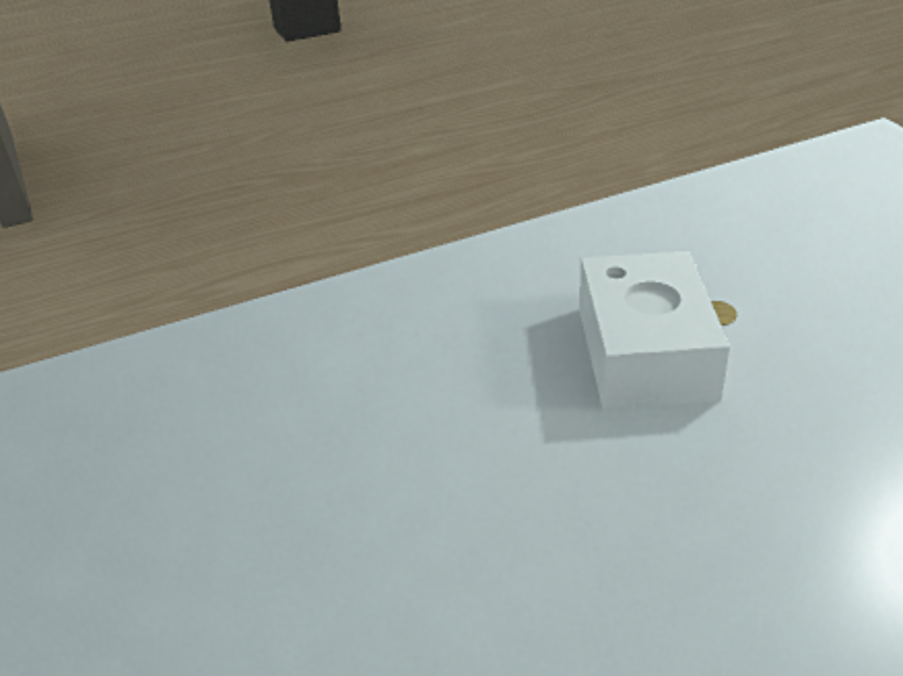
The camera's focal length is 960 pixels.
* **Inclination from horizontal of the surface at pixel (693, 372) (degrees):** 90
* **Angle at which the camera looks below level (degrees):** 38
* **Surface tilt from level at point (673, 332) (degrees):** 0
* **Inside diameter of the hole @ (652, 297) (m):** 0.03
